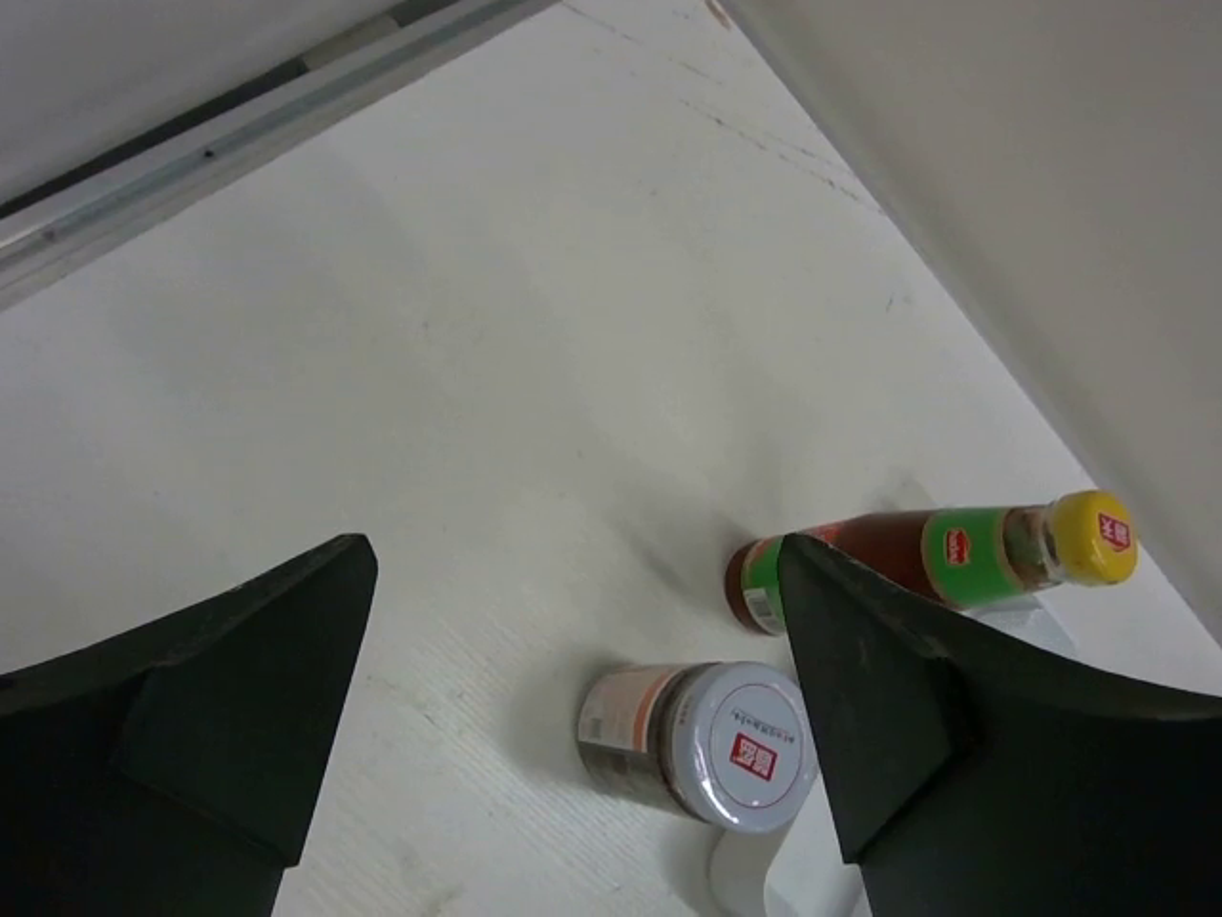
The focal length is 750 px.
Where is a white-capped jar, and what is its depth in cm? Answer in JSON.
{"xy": [707, 744], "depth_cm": 26.6}
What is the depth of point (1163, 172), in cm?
46.6
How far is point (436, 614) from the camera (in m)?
0.328
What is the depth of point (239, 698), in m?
0.096
